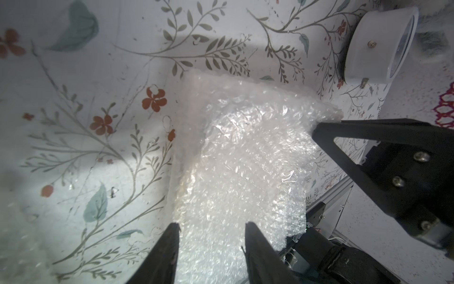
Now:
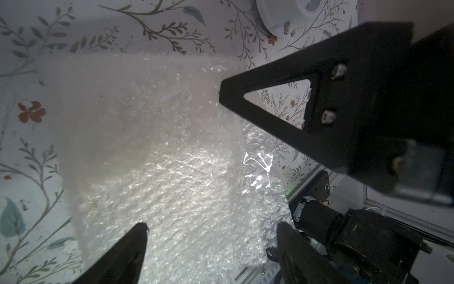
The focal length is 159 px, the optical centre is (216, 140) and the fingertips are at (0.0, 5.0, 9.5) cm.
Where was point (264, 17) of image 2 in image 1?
[349, 66]
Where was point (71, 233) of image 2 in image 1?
[140, 226]
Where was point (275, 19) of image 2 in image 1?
[357, 71]
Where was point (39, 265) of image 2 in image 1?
[103, 253]
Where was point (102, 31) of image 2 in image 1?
[239, 35]
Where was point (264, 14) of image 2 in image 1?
[350, 64]
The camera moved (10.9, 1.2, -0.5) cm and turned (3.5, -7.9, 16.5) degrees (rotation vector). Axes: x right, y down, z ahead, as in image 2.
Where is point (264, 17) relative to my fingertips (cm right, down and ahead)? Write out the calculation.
Same point in image 1: (349, 66)
Lens distortion: small
With the camera's turn undone = (349, 66) rotated by (-3.5, 7.9, -16.5) degrees = (356, 28)
Shift in x = 356 - 264 = 92 px
Pixels from centre = 356 - 216 = 140 px
Depth = (focal length · move right - pixels from centre · move ahead) / shift = (159 · 10.9 - 140 · (-0.5)) / 92 = (1733.1 - (-70)) / 92 = 1803.1 / 92 = 19.6 cm
Right of the camera ≈ 6.1 cm
Down from the camera ≈ -14.3 cm
Offset = (right, down, depth) - fingertips = (6.1, -14.3, 19.6) - (0.0, 5.0, 9.5) = (6.1, -19.3, 10.1) cm
If I closed now, would that point be between the fingertips? no
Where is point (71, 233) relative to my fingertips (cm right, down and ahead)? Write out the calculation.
Same point in image 1: (140, 226)
Lens distortion: small
With the camera's turn undone = (140, 226) rotated by (-3.5, 7.9, -16.5) degrees = (191, 250)
Shift in x = 191 - 71 = 120 px
Pixels from centre = 191 - 216 = -25 px
Depth = (focal length · move right - pixels from centre · move ahead) / shift = (159 · 10.9 - (-25) · (-0.5)) / 120 = (1733.1 - 12.5) / 120 = 1720.6 / 120 = 14.3 cm
Right of the camera ≈ -13.1 cm
Down from the camera ≈ 7.9 cm
Offset = (right, down, depth) - fingertips = (-13.1, 7.9, 14.3) - (0.0, 5.0, 9.5) = (-13.1, 2.9, 4.8) cm
If I closed now, would that point be between the fingertips? no
